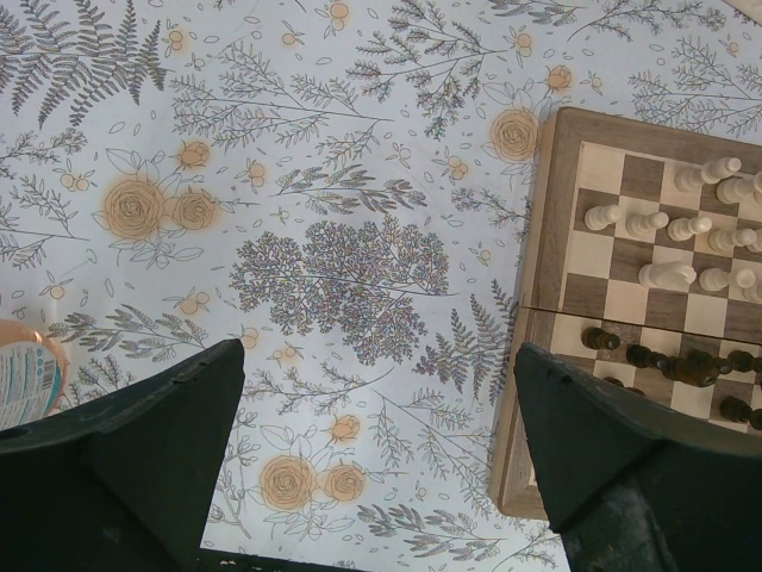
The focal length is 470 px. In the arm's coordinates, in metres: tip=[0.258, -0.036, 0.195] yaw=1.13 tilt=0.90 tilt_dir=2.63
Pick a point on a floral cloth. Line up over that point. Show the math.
Floral cloth: at (294, 178)
Going straight down, the gripper lands at: (356, 325)
Error right in the picture: about -0.045 m
Error up in the picture: about 0.105 m
Picture right, in the arm's axes = (cos(yaw), sin(yaw)) = (cos(1.13), sin(1.13)) = (0.427, 0.904)
Picture up, in the arm's axes = (-sin(yaw), cos(yaw)) = (-0.904, 0.427)
Move = error right * picture right + error up * picture up = -0.045 * (0.427, 0.904) + 0.105 * (-0.904, 0.427) = (-0.114, 0.004) m
Target = tip + move = (0.258, -0.036) + (-0.114, 0.004) = (0.144, -0.032) m
Distance to move = sqrt((-0.114)^2 + 0.004^2) = 0.114 m
Lined up before the move (within 0.02 m)? 0.114 >= 0.02, so no
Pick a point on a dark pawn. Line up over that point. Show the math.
Dark pawn: at (597, 339)
Going straight down, the gripper lands at: (356, 325)
Error right in the picture: about 0.161 m
Error up in the picture: about -0.007 m
Picture right, in the arm's axes = (cos(yaw), sin(yaw)) = (cos(1.13), sin(1.13)) = (0.427, 0.904)
Picture up, in the arm's axes = (-sin(yaw), cos(yaw)) = (-0.904, 0.427)
Move = error right * picture right + error up * picture up = 0.161 * (0.427, 0.904) + (-0.007) * (-0.904, 0.427) = (0.075, 0.143) m
Target = tip + move = (0.258, -0.036) + (0.075, 0.143) = (0.333, 0.107) m
Distance to move = sqrt(0.075^2 + 0.143^2) = 0.161 m
Lined up before the move (within 0.02 m)? 0.161 >= 0.02, so no
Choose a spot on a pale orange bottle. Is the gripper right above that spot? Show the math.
Pale orange bottle: at (32, 362)
Going straight down, the gripper lands at: (356, 325)
Error right in the picture: about -0.196 m
Error up in the picture: about -0.022 m
Picture right, in the arm's axes = (cos(yaw), sin(yaw)) = (cos(1.13), sin(1.13)) = (0.427, 0.904)
Picture up, in the arm's axes = (-sin(yaw), cos(yaw)) = (-0.904, 0.427)
Move = error right * picture right + error up * picture up = -0.196 * (0.427, 0.904) + (-0.022) * (-0.904, 0.427) = (-0.064, -0.187) m
Target = tip + move = (0.258, -0.036) + (-0.064, -0.187) = (0.194, -0.223) m
Distance to move = sqrt((-0.064)^2 + (-0.187)^2) = 0.198 m
Lined up (within 0.02 m)? 0.198 >= 0.02, so no
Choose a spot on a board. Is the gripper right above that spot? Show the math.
Board: at (599, 160)
Going straight down, the gripper lands at: (356, 325)
Error right in the picture: about 0.168 m
Error up in the picture: about 0.118 m
Picture right, in the arm's axes = (cos(yaw), sin(yaw)) = (cos(1.13), sin(1.13)) = (0.427, 0.904)
Picture up, in the arm's axes = (-sin(yaw), cos(yaw)) = (-0.904, 0.427)
Move = error right * picture right + error up * picture up = 0.168 * (0.427, 0.904) + 0.118 * (-0.904, 0.427) = (-0.035, 0.202) m
Target = tip + move = (0.258, -0.036) + (-0.035, 0.202) = (0.223, 0.166) m
Distance to move = sqrt((-0.035)^2 + 0.202^2) = 0.205 m
Lined up (within 0.02 m)? 0.205 >= 0.02, so no
